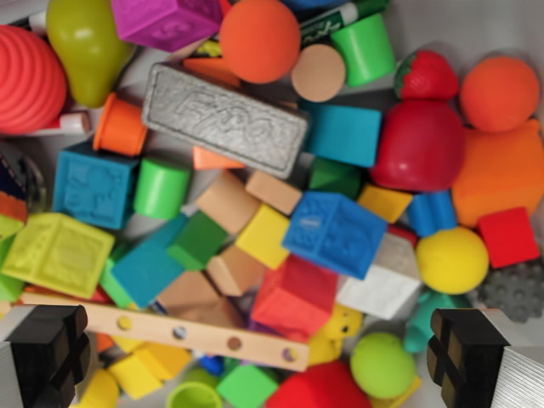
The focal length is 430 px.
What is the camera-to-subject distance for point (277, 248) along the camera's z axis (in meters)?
0.376

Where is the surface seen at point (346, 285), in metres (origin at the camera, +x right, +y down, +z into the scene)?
(0.059, 0.069, 0.372)

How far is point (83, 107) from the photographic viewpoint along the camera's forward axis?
0.374 meters

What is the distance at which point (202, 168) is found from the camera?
0.380 meters

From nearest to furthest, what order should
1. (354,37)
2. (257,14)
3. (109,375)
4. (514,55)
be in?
(257,14)
(354,37)
(514,55)
(109,375)

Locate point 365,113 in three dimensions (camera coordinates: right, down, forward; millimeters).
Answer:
(68, -71, 333)

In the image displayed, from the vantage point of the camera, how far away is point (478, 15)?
0.361m

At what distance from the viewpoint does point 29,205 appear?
370mm

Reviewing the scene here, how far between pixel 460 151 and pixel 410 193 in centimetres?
5.5

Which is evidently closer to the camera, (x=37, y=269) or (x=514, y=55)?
(x=37, y=269)

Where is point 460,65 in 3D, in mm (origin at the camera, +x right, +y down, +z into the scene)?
(157, -120, 373)

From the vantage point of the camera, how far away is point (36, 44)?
1.035 ft

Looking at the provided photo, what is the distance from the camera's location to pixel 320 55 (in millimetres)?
326

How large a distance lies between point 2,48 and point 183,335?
10.71 inches

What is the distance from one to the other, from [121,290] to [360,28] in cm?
29.5

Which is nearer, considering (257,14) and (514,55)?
(257,14)

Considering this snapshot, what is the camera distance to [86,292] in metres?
0.363

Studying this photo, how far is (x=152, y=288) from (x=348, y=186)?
192 mm

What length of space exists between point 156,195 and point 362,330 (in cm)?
24.8

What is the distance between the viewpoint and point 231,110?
0.326 m

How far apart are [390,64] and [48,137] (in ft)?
0.979

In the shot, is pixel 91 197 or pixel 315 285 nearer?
pixel 91 197

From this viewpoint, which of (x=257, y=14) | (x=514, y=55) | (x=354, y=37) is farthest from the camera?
(x=514, y=55)
